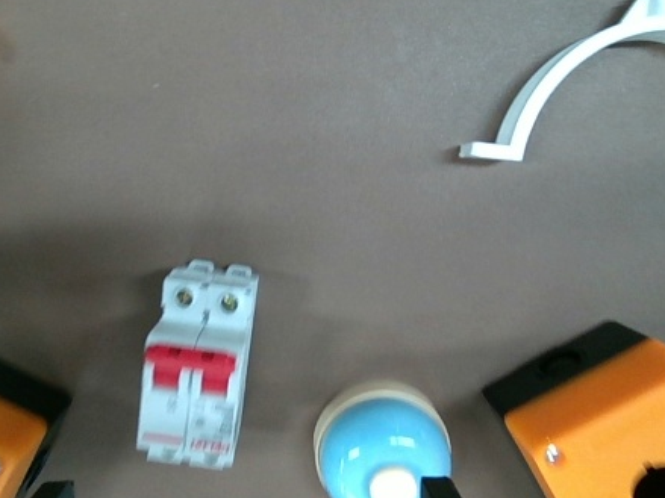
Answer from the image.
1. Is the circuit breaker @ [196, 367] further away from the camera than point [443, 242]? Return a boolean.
false
